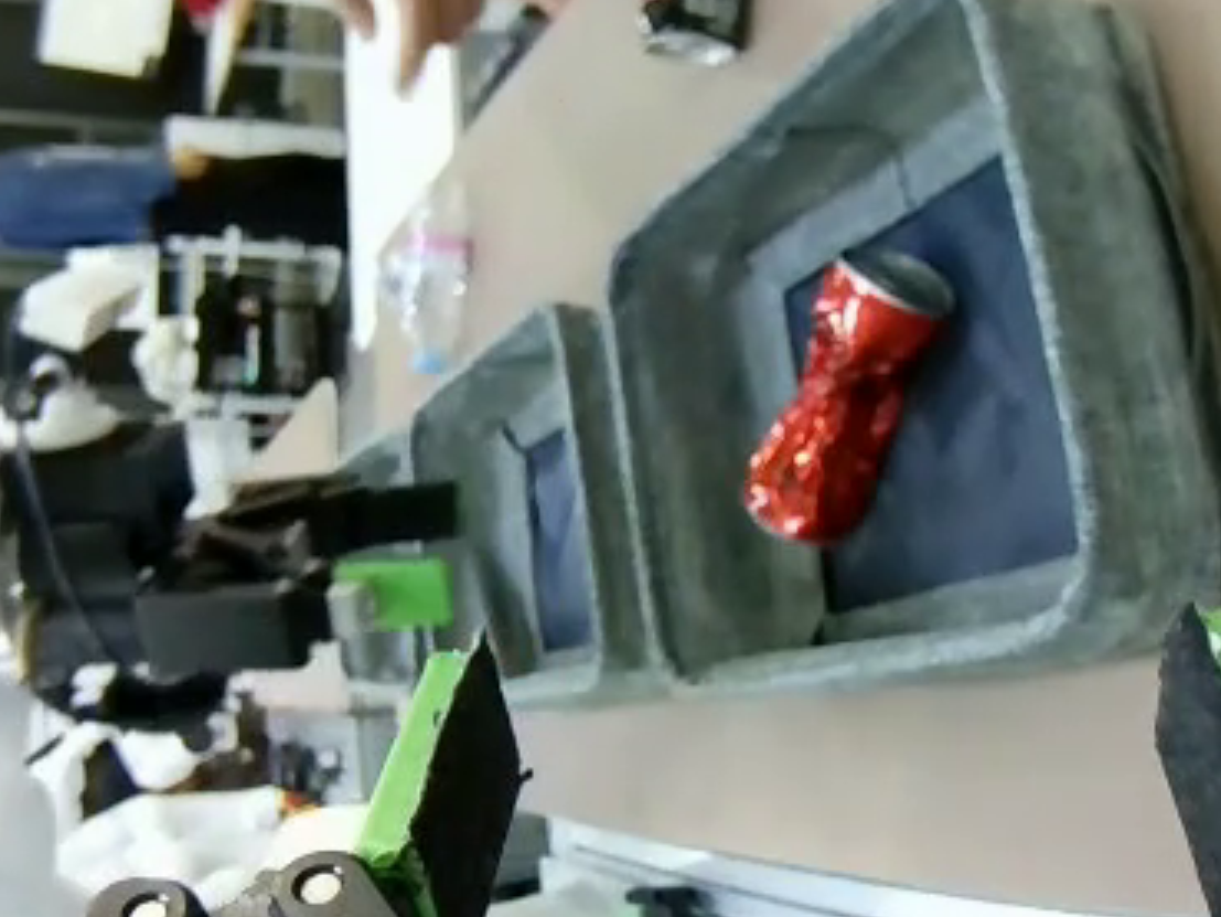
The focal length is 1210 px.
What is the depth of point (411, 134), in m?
1.788
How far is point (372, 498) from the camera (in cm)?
45.7
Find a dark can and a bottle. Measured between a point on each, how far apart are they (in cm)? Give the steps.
Dark can: at (693, 8), depth ≈ 63.8 cm
Bottle: at (428, 256), depth ≈ 103.9 cm
Offset across the image ≈ 27.7 cm
Depth offset = 103.9 - 63.8 = 40.1 cm
Straight-line distance = √(offset across the image² + depth offset²) = √(27.7² + 40.1²) = 48.7 cm
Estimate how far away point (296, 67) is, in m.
4.557
